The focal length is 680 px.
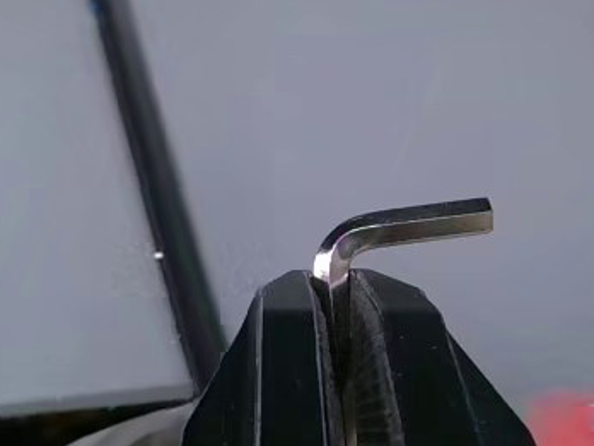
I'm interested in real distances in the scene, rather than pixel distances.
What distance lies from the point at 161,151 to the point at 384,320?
0.888 meters

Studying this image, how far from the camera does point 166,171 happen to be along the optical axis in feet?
3.077

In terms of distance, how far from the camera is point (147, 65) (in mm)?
917

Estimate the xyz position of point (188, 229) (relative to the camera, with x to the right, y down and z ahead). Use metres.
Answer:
(-0.153, 0.010, 0.945)

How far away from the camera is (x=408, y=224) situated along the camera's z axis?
0.333 feet

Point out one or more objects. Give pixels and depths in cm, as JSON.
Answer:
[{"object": "loose hex key", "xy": [405, 224], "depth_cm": 10.1}]

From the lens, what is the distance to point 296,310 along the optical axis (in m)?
0.079

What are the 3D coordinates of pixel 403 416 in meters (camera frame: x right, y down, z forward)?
(0.010, 0.019, 0.064)

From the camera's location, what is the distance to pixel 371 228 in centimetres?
10.1

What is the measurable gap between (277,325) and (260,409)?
0.013 metres

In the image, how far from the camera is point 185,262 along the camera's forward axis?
960mm

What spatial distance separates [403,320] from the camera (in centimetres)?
7.7

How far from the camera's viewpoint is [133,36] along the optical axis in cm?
91.6
